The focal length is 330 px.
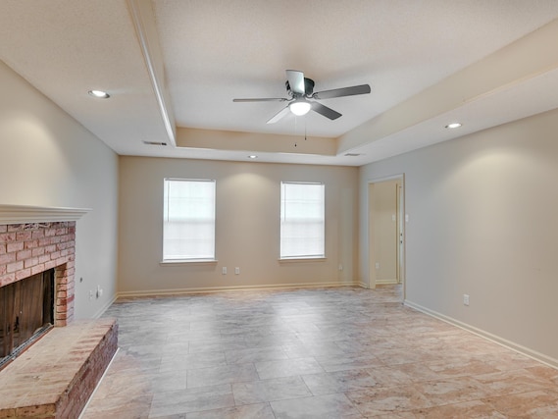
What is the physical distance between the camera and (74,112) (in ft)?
10.6

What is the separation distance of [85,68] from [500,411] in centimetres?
375

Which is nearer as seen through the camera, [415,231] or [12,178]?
[12,178]

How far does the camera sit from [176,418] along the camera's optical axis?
87.2 inches

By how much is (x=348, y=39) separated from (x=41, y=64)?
7.13ft

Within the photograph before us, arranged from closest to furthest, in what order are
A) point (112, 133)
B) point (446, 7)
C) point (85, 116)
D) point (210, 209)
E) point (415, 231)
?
point (446, 7) < point (85, 116) < point (112, 133) < point (415, 231) < point (210, 209)

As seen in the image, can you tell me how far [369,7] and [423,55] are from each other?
2.95 ft

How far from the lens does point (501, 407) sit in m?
2.35

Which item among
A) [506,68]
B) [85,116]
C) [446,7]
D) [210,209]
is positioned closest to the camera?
[446,7]

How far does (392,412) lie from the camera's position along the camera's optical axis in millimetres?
2283

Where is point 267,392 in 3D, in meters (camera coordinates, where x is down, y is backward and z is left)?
(1.41, -2.54, 0.09)

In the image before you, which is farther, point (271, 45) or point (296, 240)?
point (296, 240)

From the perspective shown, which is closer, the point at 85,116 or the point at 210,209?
the point at 85,116

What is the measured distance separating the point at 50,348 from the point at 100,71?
2058 mm

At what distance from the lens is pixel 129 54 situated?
6.82 ft

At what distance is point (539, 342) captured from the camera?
10.3 feet

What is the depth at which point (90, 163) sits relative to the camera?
13.3 ft

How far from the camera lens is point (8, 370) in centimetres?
213

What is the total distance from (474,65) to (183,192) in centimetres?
461

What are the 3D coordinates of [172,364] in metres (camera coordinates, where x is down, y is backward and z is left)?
(1.41, -3.00, 0.97)

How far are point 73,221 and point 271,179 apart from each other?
355cm

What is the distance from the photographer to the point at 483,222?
3.82m

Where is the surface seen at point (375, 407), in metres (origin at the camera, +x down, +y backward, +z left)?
(1.41, -2.34, -0.69)
